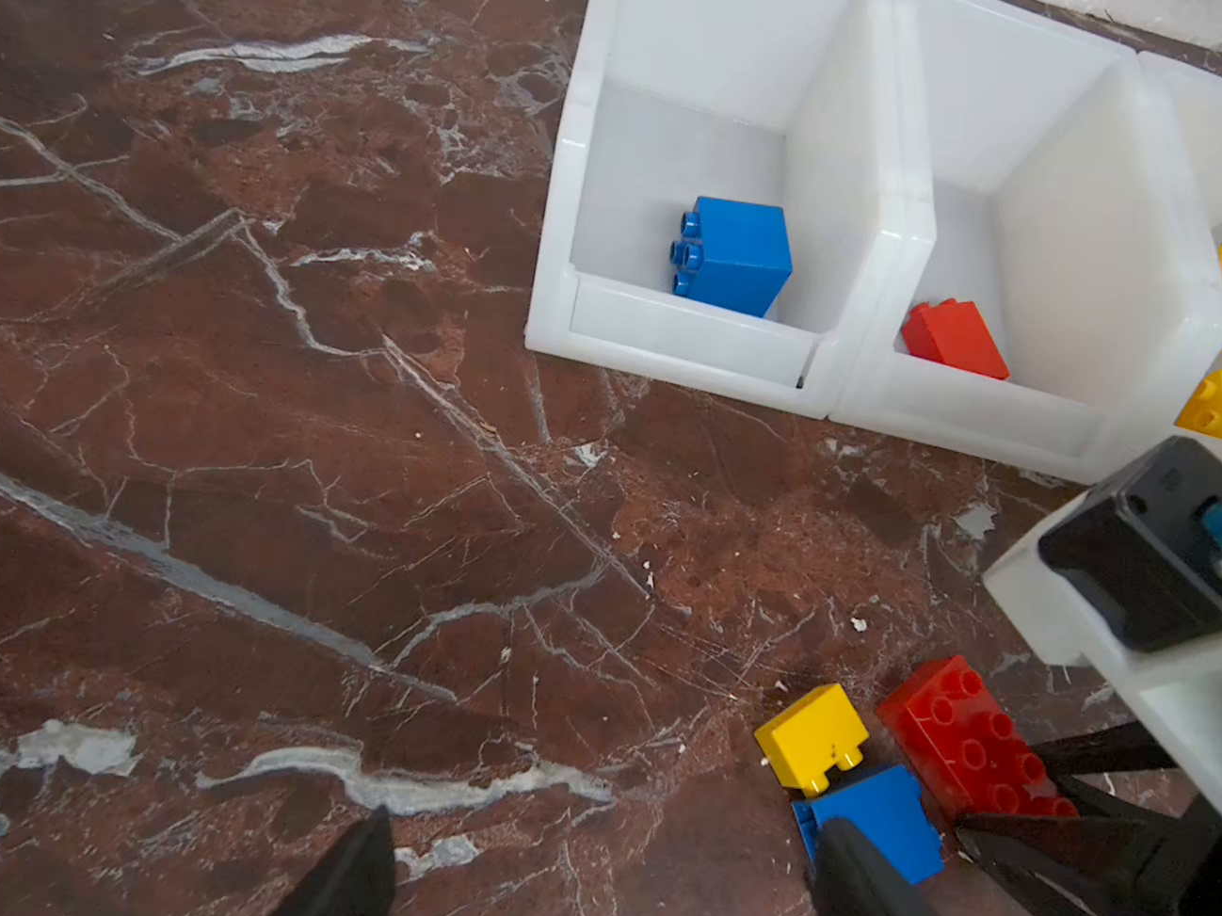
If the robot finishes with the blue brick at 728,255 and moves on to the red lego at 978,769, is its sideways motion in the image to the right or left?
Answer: right
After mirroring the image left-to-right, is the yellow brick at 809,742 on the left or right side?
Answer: left
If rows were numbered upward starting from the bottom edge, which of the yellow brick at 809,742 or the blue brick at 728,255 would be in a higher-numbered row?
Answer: the blue brick
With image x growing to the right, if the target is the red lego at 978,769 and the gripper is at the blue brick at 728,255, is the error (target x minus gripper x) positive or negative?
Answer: positive
